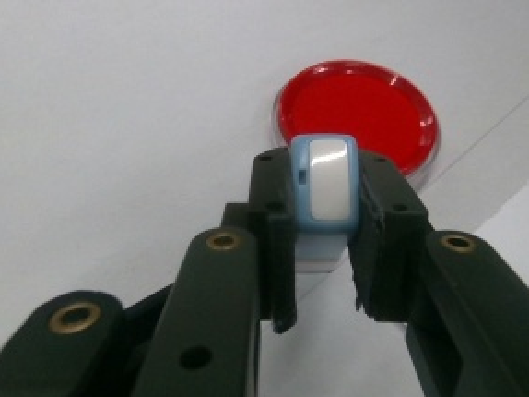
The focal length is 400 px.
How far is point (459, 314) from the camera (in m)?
0.06
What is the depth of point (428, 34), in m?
0.25
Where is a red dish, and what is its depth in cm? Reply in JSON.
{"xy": [356, 113], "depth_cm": 19.0}
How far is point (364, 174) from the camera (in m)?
0.10
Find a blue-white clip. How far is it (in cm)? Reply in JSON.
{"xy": [323, 181], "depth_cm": 10.1}
